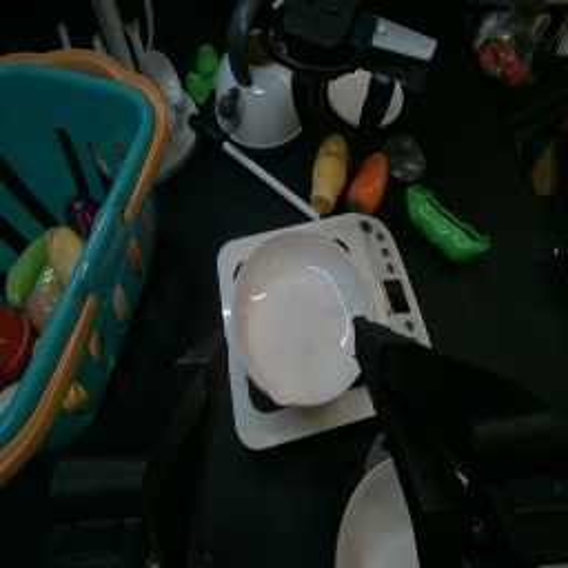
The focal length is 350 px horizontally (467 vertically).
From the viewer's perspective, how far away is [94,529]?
6.8cm

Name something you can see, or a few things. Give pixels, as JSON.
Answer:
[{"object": "plate", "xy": [293, 322]}]

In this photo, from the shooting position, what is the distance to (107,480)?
6.9 centimetres

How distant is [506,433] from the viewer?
73 millimetres

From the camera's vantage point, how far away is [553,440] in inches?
2.86

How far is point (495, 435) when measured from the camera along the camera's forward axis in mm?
72

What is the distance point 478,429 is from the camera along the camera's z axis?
73 mm

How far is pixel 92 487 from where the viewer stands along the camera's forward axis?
68mm

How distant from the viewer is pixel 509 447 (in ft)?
0.24
